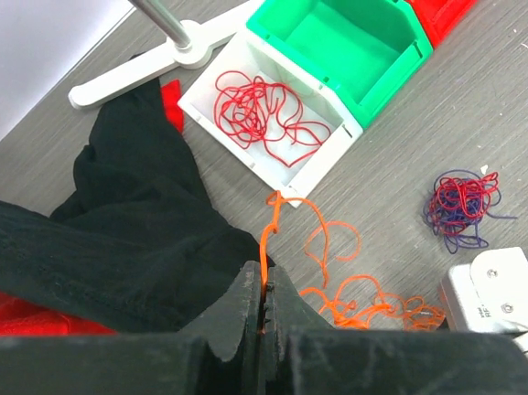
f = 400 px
Q1. is the white bin near (250, 57) less than 6cm across
(a) No (b) Yes
A1. a

Q2. In the photo, is the white bin near (250, 57) right or left of the green bin near (355, 41)?
(a) left (b) right
A2. a

